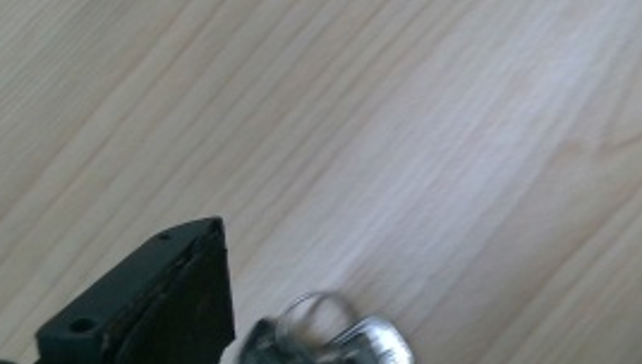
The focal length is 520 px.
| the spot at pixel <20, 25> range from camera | 199 mm |
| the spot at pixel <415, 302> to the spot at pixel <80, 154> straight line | 118 mm |
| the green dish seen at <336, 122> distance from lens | no green dish visible |
